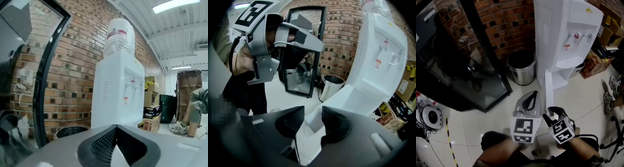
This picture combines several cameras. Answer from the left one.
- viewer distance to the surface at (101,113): 39 cm.
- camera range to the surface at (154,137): 5 cm.
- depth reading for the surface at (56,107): 49 cm.
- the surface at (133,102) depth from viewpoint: 41 cm.
